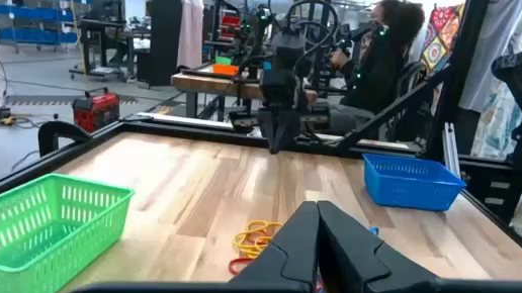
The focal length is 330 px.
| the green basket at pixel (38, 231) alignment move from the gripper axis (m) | 0.294 to the left, then 0.146 down |
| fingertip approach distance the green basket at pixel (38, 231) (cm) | 22.0 |
